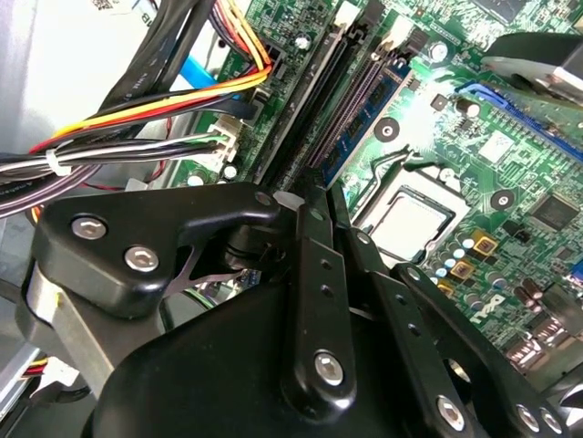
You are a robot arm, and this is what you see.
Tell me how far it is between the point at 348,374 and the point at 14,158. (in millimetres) Roughly 125 mm
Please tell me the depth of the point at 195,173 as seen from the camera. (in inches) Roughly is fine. Roughly 7 in
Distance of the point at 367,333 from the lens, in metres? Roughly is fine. Roughly 0.09 m
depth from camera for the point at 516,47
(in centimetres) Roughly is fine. Roughly 11 cm
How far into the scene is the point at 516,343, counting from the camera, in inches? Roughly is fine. Roughly 9 in
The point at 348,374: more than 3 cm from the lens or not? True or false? True
